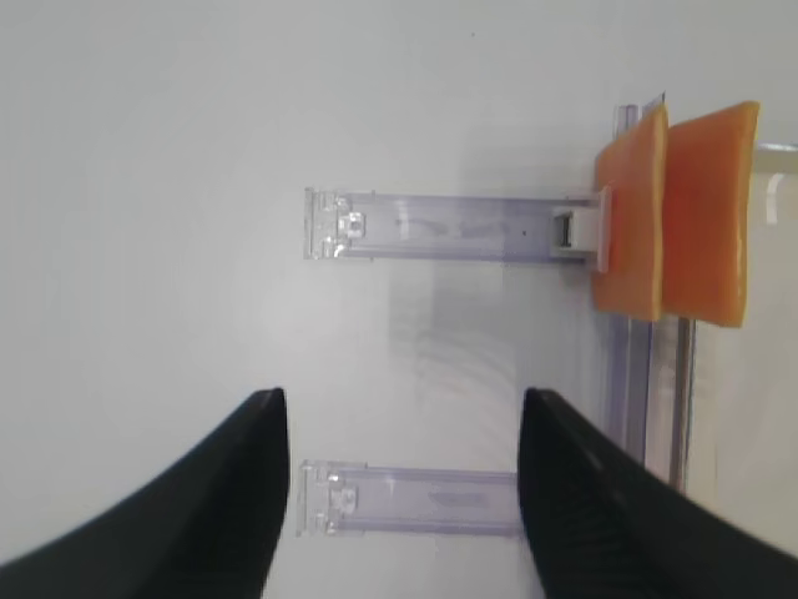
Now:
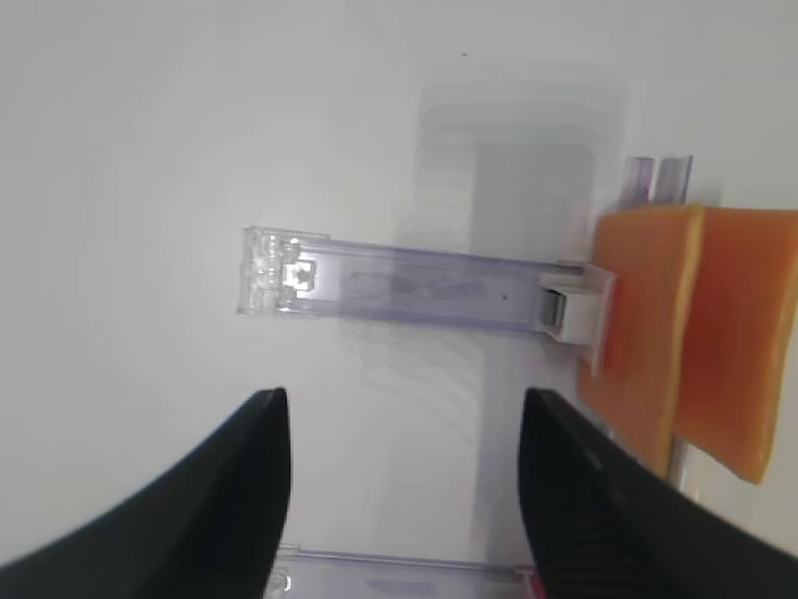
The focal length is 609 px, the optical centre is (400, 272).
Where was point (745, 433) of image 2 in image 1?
[720, 289]
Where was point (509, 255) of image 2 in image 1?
[525, 196]
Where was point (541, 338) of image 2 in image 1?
[558, 266]
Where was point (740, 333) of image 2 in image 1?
[709, 213]
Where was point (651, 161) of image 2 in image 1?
[634, 108]
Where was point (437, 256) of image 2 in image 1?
[465, 202]
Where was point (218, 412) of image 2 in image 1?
[292, 345]
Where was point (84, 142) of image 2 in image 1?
[178, 131]
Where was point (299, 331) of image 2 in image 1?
[355, 272]
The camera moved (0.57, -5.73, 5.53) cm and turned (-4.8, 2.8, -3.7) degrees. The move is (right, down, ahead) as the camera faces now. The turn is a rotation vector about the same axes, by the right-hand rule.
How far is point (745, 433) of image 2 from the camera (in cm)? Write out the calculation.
In image 1: (720, 289)
Lens distortion: small
Corrected for the turn = (720, 289) rotated by (4.8, -2.8, 3.7) degrees = (683, 257)
Shift in y = 257 - 433 = -176 px
Pixels from centre = 257 - 272 = -15 px
Depth = (focal length * move down - pixels from centre * move ahead) / shift = (609 * (-5.73) - (-15) * 5.53) / (-176) = (-3489.57 - (-82.95)) / (-176) = -3406.62 / (-176) = 19.4 cm
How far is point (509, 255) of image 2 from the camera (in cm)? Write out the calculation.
In image 1: (525, 196)
Lens distortion: small
Corrected for the turn = (525, 196) rotated by (4.8, -2.8, 3.7) degrees = (502, 152)
Shift in y = 152 - 255 = -103 px
Pixels from centre = 152 - 272 = -120 px
Depth = (focal length * move down - pixels from centre * move ahead) / shift = (609 * (-5.73) - (-120) * 5.53) / (-103) = (-3489.57 - (-663.6)) / (-103) = -2825.97 / (-103) = 27.4 cm
